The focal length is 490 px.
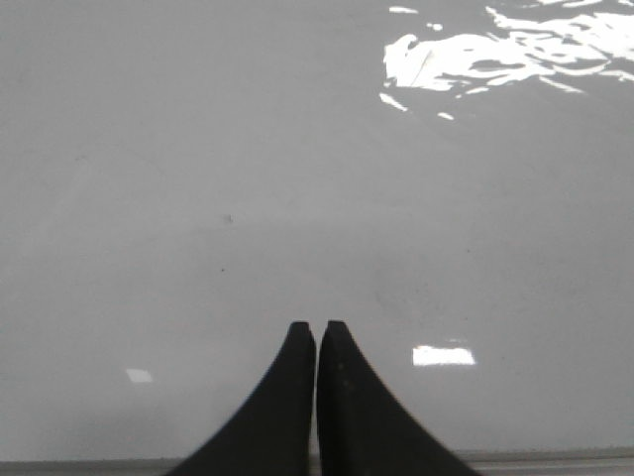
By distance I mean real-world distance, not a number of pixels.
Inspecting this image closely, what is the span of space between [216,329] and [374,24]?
0.122 m

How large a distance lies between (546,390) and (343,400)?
0.324 ft

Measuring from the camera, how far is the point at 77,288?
0.586ft

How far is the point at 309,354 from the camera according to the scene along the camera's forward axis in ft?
0.310

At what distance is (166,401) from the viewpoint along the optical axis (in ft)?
0.548

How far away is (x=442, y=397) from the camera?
0.507 feet

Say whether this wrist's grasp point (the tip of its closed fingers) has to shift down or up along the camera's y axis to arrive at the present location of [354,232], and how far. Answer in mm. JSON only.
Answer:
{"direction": "up", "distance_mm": 28}

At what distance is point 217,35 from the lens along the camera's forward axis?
0.186 meters

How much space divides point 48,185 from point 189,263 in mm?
65

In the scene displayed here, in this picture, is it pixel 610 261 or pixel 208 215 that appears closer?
pixel 610 261

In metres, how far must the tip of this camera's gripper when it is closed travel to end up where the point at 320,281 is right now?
0.051

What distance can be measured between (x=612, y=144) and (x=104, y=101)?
18.1cm

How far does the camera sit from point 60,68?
194 mm

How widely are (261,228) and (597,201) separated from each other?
0.362ft

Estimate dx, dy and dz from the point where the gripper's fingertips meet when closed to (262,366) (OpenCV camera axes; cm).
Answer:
(-1.8, 1.7, 4.8)

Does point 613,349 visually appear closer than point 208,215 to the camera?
Yes

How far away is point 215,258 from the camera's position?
0.173m

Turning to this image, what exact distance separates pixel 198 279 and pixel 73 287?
0.047 meters

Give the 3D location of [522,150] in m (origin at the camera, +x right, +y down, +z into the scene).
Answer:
(0.068, -0.022, 0.162)

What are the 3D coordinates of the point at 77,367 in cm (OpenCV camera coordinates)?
(-8.4, 5.2, 17.3)

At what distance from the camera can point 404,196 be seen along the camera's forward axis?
16.6 centimetres

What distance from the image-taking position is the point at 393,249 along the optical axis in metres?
0.164

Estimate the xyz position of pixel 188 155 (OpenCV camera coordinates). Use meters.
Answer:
(-0.048, -0.023, 0.181)

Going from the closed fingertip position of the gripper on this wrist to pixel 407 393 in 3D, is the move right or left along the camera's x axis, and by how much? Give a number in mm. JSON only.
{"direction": "right", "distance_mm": 29}
